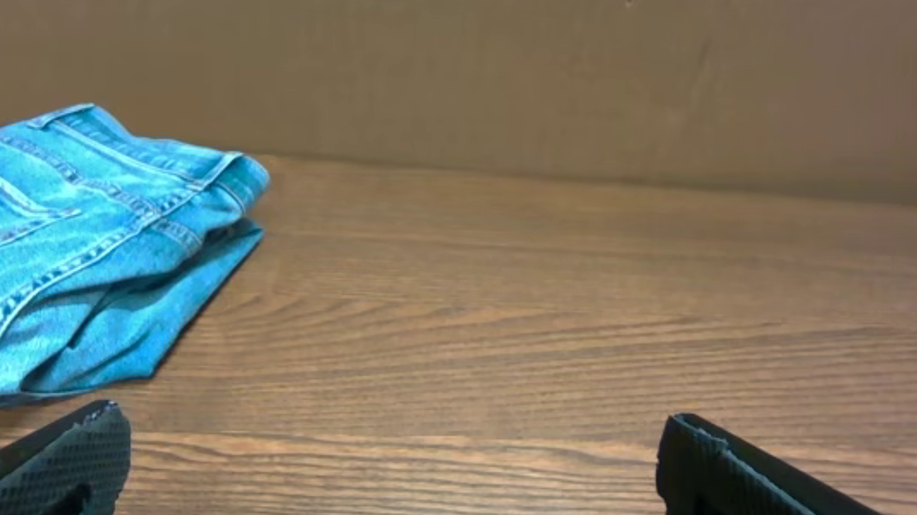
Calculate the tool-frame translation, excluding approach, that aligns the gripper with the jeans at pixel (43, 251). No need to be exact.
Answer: left 20 centimetres, down 7 centimetres
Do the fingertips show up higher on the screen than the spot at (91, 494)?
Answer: yes
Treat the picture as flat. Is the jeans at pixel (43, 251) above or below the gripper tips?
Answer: above
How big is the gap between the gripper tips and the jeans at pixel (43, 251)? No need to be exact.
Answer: roughly 29 centimetres
